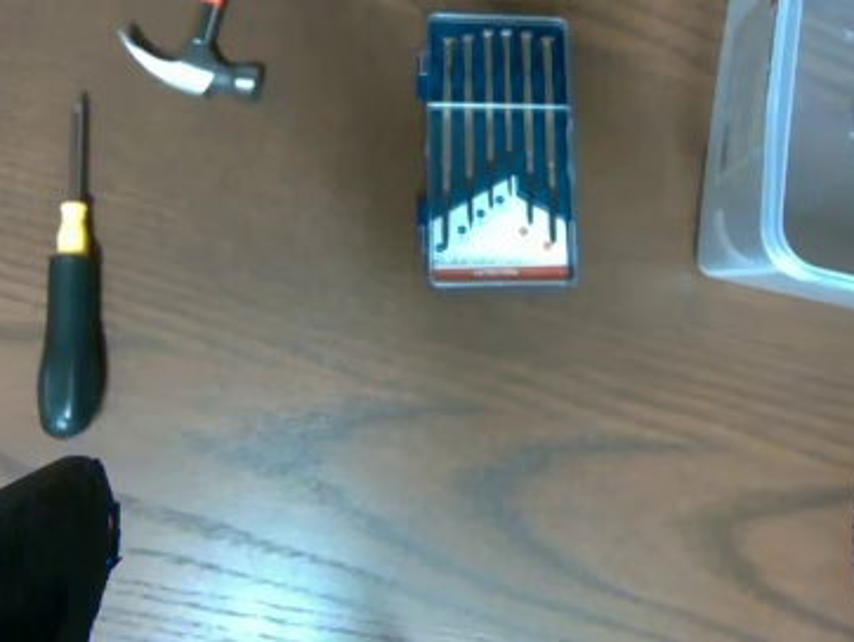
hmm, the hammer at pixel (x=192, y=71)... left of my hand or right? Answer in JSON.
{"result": "left"}
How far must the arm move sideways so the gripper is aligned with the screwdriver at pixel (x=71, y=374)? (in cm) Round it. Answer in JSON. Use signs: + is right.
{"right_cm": -17}
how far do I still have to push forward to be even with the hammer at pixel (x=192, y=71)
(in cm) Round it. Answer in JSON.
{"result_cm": 28}
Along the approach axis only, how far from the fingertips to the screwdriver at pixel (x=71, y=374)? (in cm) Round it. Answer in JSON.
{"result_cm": 19}
